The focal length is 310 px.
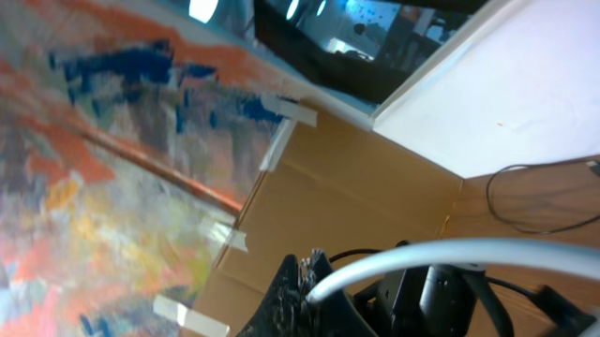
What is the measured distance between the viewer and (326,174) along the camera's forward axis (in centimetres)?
98.7

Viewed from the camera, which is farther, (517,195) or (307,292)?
(517,195)

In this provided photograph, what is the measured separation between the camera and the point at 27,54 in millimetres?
976

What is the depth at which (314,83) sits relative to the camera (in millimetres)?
1052

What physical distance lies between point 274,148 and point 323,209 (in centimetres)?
25.2

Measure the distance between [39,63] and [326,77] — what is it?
934mm

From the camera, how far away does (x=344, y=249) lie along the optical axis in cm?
94.7

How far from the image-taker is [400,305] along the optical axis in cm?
24.8

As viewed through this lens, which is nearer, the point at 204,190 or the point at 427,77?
the point at 427,77

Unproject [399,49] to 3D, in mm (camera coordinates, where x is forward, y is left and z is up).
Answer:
(743, -252, 289)

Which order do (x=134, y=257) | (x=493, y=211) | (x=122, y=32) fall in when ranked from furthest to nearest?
(x=122, y=32) > (x=134, y=257) > (x=493, y=211)

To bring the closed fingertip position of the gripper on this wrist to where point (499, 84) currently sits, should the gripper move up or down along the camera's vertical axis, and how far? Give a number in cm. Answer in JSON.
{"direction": "up", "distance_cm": 19.2}

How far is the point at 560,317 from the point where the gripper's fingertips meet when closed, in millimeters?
259

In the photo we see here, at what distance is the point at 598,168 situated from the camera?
1.921 ft

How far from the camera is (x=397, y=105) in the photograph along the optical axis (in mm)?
832

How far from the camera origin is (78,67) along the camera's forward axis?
0.988 metres

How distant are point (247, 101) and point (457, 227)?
774 mm

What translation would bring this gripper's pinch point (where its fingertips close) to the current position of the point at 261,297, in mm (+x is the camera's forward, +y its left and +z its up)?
(808, 107, -354)

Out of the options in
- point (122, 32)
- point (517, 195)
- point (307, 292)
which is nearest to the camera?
point (307, 292)

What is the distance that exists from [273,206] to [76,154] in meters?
0.632

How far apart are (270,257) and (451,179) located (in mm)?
650

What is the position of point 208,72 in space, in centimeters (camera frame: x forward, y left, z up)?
(102.7, 30.0, 32.0)

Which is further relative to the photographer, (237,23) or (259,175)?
(237,23)

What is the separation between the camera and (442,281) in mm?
240

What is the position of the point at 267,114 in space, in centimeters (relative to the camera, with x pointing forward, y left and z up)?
(101.3, 9.8, 17.4)

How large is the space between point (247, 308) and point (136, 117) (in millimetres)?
694

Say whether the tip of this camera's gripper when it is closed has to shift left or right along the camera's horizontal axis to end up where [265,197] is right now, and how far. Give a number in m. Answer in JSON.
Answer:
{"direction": "left", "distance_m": 0.098}
